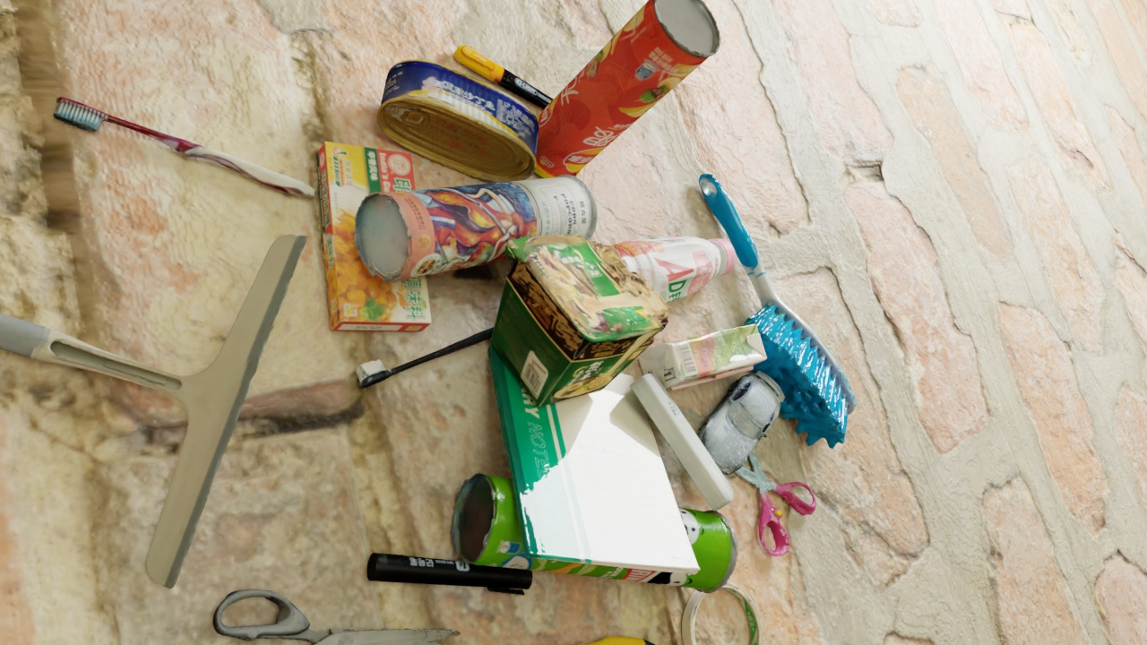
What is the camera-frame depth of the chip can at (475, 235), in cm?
68.9
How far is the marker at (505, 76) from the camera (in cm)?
81.8
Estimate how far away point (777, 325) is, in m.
0.857
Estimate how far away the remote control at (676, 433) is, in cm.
74.0
